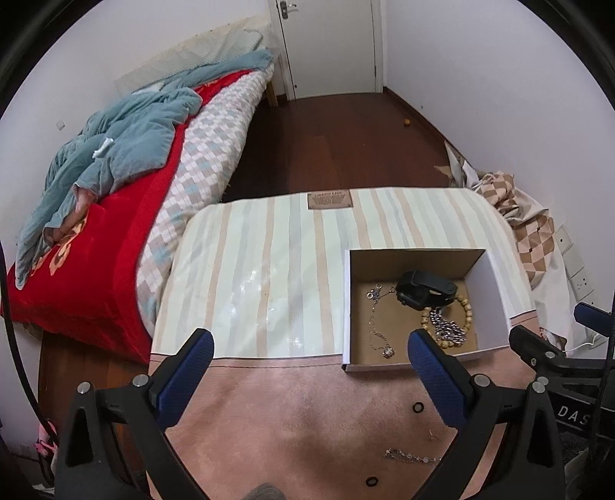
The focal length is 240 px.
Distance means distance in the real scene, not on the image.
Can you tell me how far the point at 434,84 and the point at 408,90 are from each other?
42.8 cm

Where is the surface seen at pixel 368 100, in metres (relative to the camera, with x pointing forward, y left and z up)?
(1.716, -0.535, 1.451)

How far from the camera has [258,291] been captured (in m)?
0.32

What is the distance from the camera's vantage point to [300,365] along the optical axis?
0.842ft

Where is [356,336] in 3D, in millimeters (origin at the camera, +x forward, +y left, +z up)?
(267, -56, -90)

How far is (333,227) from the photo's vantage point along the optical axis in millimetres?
359

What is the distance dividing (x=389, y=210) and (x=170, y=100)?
881 mm

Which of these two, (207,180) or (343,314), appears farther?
(207,180)

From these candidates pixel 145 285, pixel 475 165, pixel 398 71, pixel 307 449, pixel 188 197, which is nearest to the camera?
pixel 307 449

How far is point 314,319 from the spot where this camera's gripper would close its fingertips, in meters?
0.16

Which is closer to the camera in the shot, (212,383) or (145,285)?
(212,383)

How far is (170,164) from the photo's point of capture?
48.4 centimetres

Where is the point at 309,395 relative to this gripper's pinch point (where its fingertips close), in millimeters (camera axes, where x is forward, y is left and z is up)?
(105, 0, -117)

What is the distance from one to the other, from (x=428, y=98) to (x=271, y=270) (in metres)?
1.64

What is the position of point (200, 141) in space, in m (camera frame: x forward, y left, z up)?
(0.559, 0.312, 0.343)

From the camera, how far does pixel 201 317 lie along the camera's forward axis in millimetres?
302

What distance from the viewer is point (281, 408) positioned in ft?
0.76

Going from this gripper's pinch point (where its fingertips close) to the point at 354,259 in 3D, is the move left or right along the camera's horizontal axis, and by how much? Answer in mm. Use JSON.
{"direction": "right", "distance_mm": 52}

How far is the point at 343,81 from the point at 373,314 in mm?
2307

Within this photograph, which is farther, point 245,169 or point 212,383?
point 245,169

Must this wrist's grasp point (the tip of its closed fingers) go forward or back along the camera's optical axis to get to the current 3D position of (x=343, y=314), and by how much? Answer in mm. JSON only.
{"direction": "forward", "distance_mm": 155}

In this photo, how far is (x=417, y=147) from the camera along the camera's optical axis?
1.23m

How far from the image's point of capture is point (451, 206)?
35.2 cm

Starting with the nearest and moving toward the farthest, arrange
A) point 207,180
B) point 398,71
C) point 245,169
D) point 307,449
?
point 307,449 < point 207,180 < point 245,169 < point 398,71

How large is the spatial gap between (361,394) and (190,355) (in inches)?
8.34

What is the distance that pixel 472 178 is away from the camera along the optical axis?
723 mm

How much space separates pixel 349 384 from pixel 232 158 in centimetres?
59.5
